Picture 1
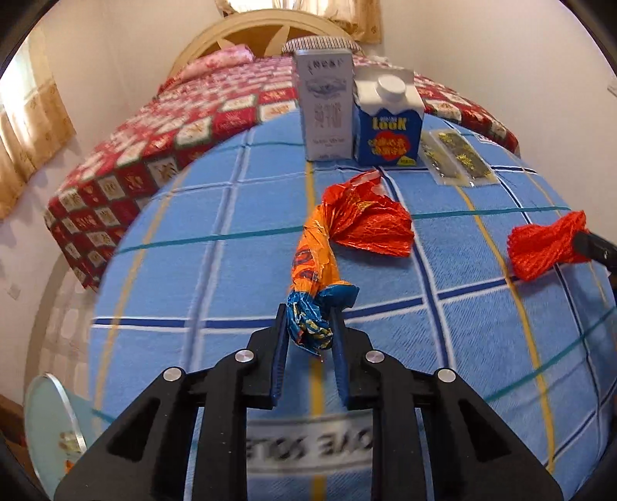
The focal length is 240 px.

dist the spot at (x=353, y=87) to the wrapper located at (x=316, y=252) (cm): 18
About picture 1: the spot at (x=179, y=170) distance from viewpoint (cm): 48
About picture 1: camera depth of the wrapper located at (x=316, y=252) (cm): 13
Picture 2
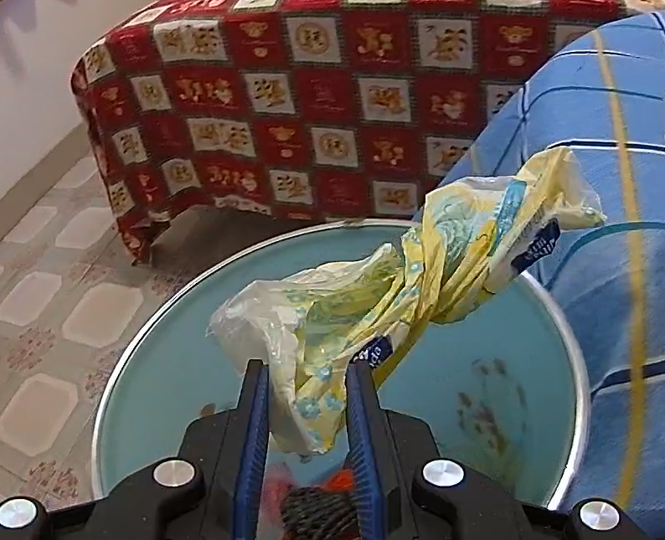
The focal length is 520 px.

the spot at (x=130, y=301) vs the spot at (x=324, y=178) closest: spot at (x=324, y=178)
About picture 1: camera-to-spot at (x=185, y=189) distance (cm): 24
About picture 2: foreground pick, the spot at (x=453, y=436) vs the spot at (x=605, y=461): spot at (x=605, y=461)
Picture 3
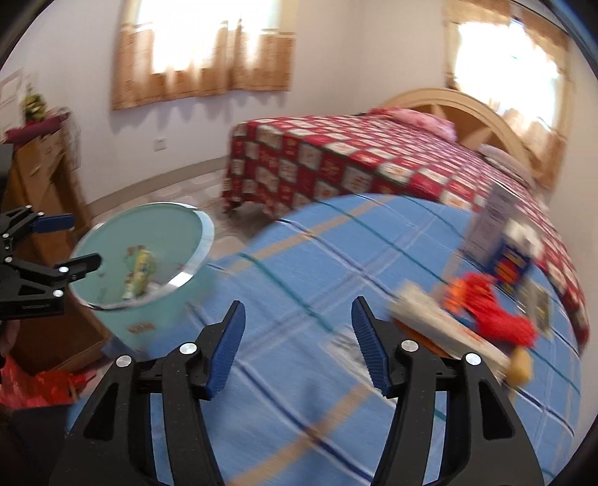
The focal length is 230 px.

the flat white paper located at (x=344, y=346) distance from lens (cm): 17
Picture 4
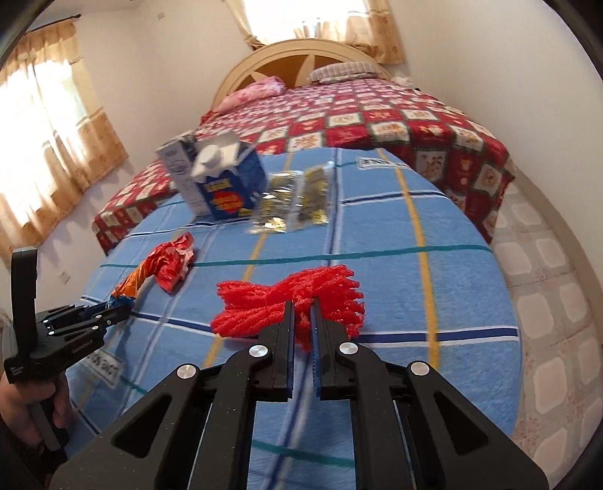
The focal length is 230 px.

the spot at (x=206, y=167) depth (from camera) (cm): 27
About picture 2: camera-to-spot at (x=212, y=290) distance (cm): 28
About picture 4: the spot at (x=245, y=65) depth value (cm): 183
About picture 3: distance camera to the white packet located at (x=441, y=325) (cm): 16
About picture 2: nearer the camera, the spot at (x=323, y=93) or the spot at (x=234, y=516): spot at (x=234, y=516)
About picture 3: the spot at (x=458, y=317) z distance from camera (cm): 18
